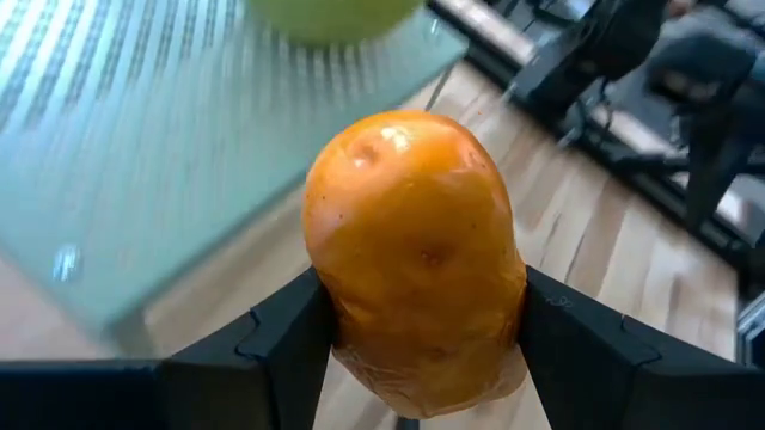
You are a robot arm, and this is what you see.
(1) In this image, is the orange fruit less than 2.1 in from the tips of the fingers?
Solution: Yep.
